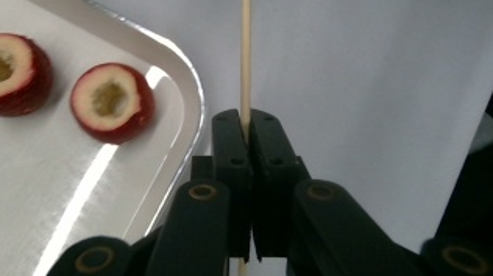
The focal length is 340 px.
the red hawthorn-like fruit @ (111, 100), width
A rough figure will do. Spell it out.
three centimetres
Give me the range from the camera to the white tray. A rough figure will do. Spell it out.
fourteen centimetres
